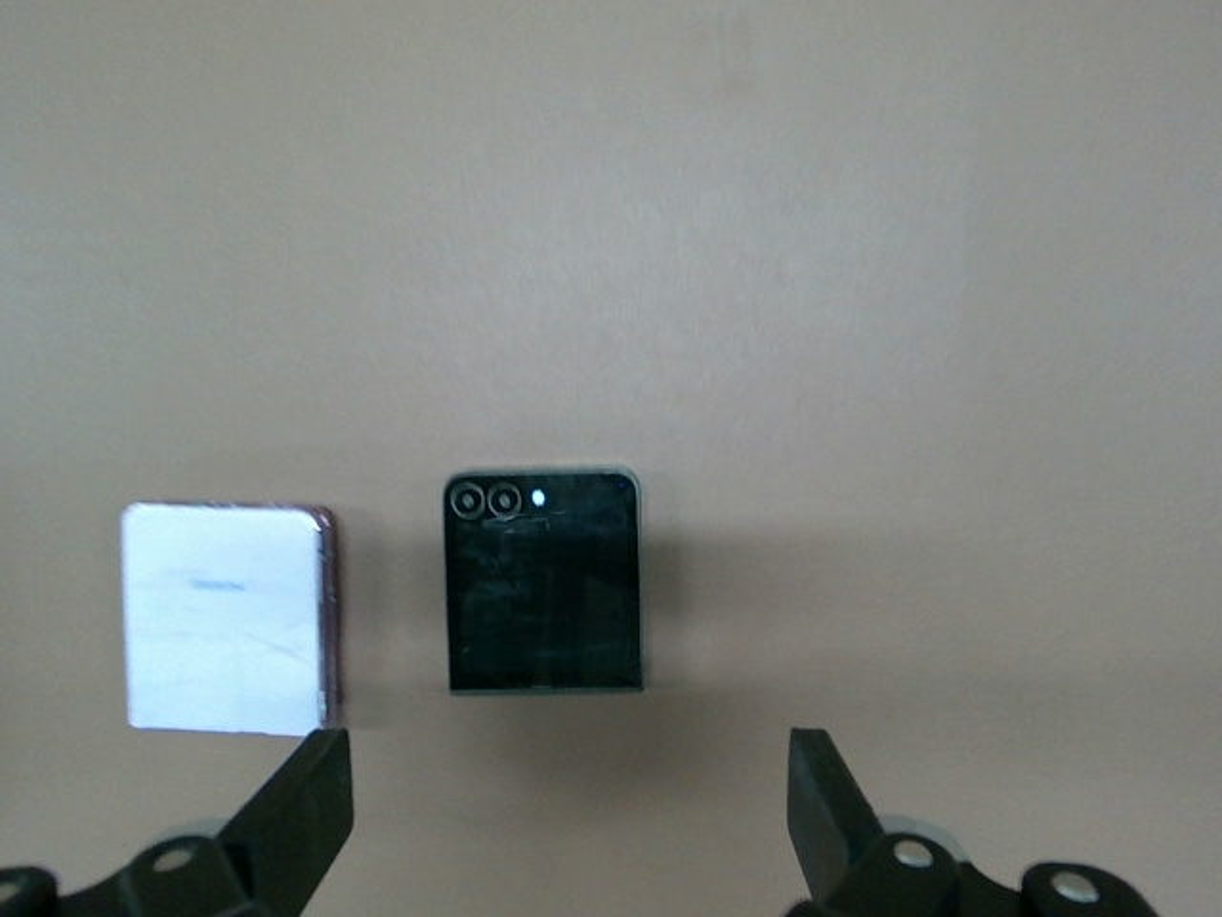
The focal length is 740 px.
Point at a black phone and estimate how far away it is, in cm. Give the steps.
Location: (543, 581)
Opposite edges: (541, 468), (544, 692)
Span in the image = √((544 − 541)² + (692 − 468)²) = 224 px
Physical span ≈ 8.3 cm
Depth = focal length × physical span / span in the image = 740 × 8.3 / 224 = 27.4 cm
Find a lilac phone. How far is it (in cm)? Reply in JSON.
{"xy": [220, 618], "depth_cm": 26.9}
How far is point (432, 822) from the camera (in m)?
0.287
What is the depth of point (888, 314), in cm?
27.0
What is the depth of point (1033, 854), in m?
0.283
